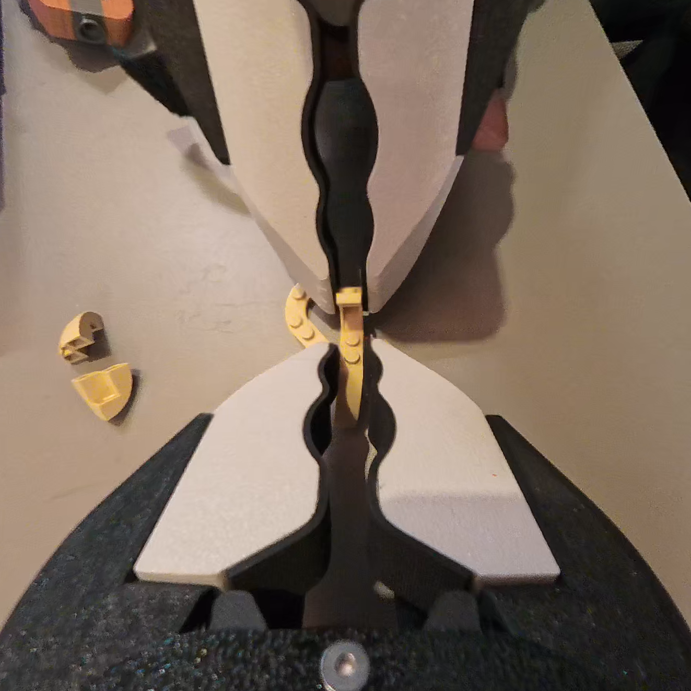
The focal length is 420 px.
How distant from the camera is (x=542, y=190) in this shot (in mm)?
172

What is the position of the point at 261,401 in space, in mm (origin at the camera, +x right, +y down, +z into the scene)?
(-19, 14, 98)

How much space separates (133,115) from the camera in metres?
0.205

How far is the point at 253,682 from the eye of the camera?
4.4cm

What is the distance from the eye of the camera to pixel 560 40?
0.641 ft

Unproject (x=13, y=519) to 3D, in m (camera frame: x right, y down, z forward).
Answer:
(-0.120, 0.064, 0.149)

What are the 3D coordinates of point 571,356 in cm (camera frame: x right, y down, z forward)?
(8.1, 0.5, 14.9)

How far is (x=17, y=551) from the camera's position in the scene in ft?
0.476

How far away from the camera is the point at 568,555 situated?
6.2 cm

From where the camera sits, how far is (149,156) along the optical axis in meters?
0.197

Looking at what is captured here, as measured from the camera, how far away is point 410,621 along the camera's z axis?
126 millimetres

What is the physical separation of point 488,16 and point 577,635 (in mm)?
124

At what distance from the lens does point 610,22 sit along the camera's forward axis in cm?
33.1
